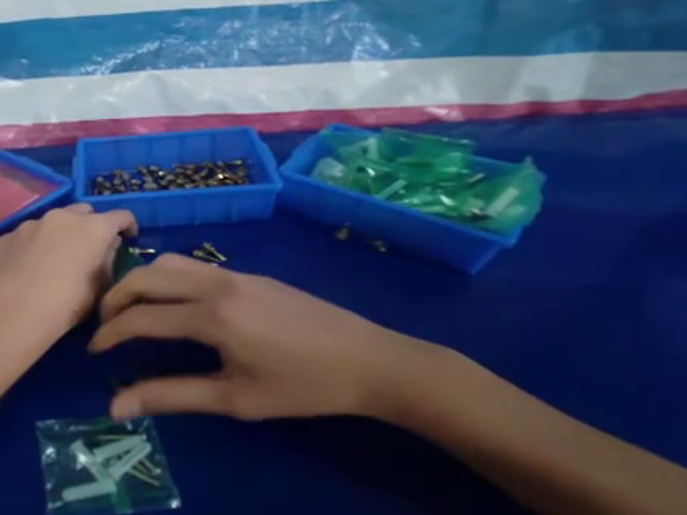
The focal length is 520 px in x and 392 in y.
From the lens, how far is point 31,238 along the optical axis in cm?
25.6

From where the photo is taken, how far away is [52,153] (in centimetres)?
44.6

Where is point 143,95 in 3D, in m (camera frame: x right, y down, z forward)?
(-0.167, -0.194, 0.444)

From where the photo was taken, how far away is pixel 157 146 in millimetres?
402

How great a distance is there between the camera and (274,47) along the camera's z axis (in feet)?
1.562

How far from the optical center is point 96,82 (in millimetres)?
420

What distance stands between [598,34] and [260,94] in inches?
11.43

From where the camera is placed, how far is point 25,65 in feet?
1.299

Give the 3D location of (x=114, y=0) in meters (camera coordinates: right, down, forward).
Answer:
(-0.174, -0.290, 0.380)

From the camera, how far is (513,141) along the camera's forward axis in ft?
2.060

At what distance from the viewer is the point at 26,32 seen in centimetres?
37.3

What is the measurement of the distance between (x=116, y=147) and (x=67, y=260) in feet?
0.595

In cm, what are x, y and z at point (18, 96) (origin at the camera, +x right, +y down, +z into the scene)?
(-27.9, -18.9, 39.7)

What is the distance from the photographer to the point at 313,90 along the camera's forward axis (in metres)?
0.509
